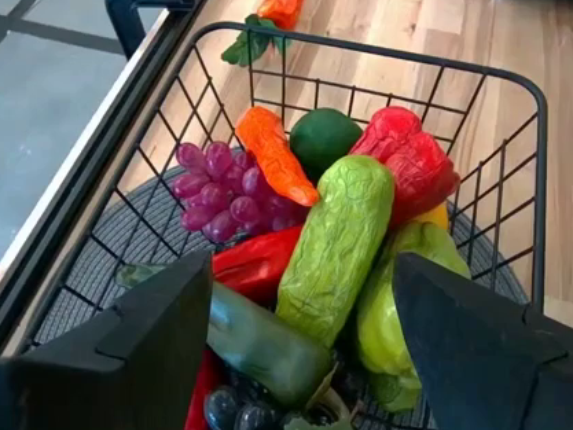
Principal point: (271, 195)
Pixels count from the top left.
> Using the camera's axis convention (x right, y down, z forward), give the vector in cm that goes from the gripper's fingertips to the cucumber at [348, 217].
(3.0, -0.7, 12.2)
> Could you estimate how far the red pepper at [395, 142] is from the gripper's fingertips in each direction? Please give signed x, y, z in cm, where the axes are x right, y down, z forward.
(6.4, -5.1, 15.6)
